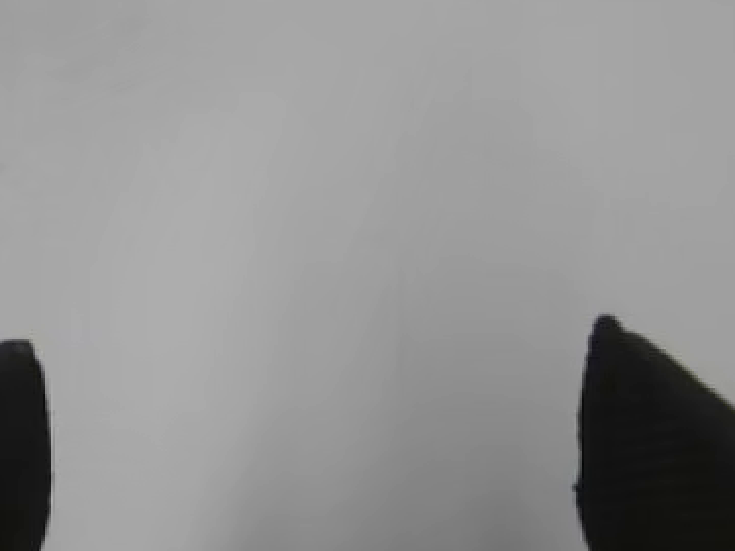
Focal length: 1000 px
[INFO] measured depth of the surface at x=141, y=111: 40.8 cm.
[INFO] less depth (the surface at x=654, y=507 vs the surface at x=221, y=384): The surface at x=654, y=507.
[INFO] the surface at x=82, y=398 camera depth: 34.4 cm.
